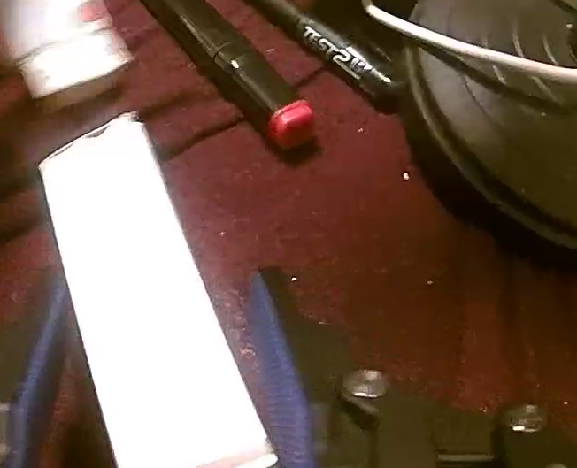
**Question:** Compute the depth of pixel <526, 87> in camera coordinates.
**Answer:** Close to 13 cm.

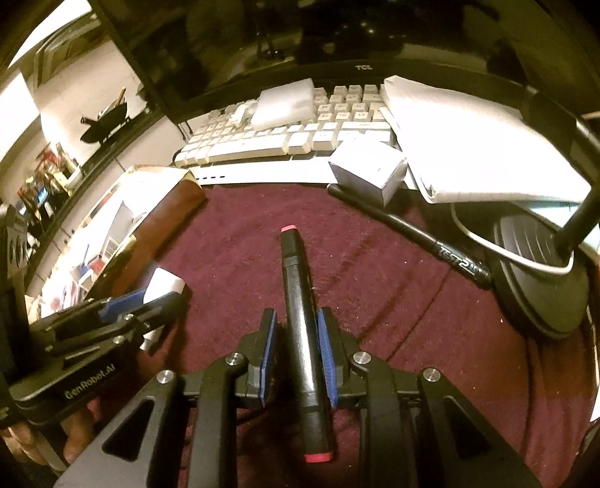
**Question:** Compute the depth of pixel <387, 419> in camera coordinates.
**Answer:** Close to 5 cm.

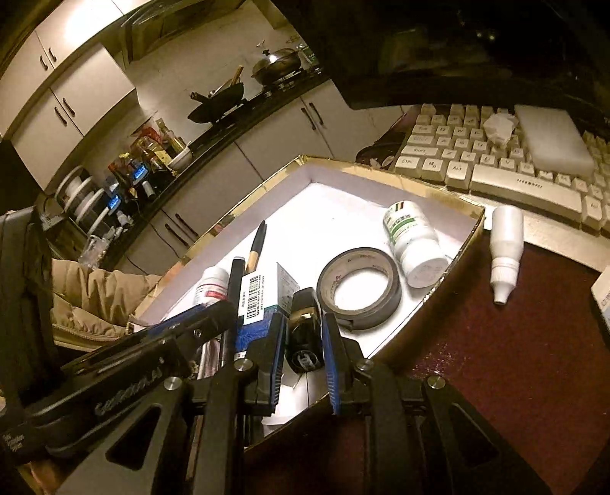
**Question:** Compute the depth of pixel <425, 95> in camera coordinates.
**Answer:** Close to 21 cm.

